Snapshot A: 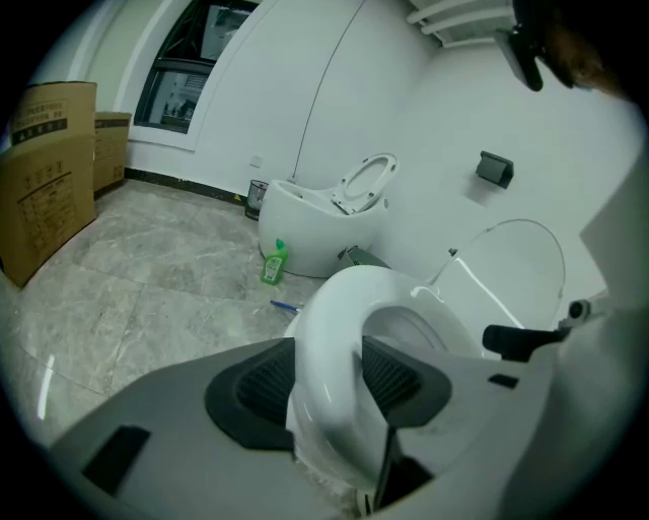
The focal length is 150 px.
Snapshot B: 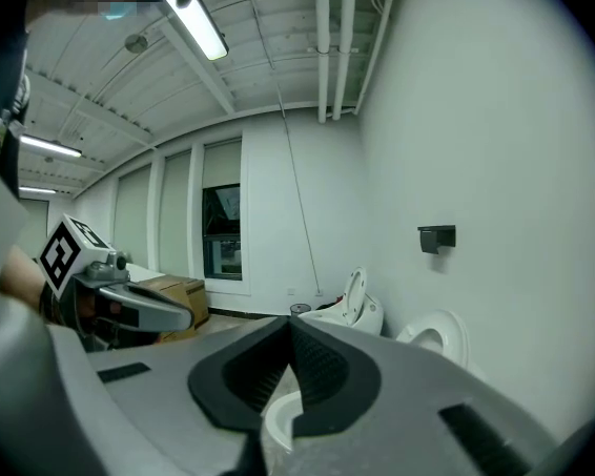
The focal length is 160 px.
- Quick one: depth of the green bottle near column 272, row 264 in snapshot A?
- ~65.5 centimetres.
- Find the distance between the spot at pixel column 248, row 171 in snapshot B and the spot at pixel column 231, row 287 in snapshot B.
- ~153.3 centimetres.
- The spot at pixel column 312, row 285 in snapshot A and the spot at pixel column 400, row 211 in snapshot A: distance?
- ~77.8 centimetres.
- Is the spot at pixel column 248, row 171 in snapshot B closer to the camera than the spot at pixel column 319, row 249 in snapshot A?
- No.
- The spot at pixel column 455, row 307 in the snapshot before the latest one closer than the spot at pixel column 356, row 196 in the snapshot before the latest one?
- Yes.
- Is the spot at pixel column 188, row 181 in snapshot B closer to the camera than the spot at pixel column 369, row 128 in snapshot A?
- No.
